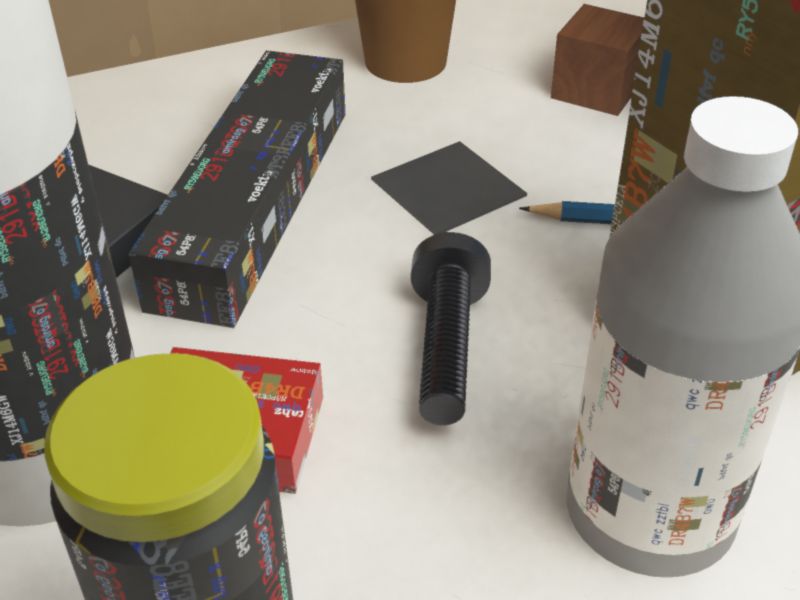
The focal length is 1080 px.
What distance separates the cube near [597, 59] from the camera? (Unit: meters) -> Maybe 0.630 m.
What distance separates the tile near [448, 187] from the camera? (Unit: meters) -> Maybe 0.591 m.
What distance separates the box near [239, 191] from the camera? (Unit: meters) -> Maybe 0.528 m.
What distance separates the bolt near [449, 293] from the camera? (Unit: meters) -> Maybe 0.489 m.
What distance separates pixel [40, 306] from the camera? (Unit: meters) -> Maybe 0.366 m.
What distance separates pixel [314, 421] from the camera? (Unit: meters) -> Maybe 0.463 m.
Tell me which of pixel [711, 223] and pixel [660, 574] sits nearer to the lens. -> Pixel [711, 223] is closer.
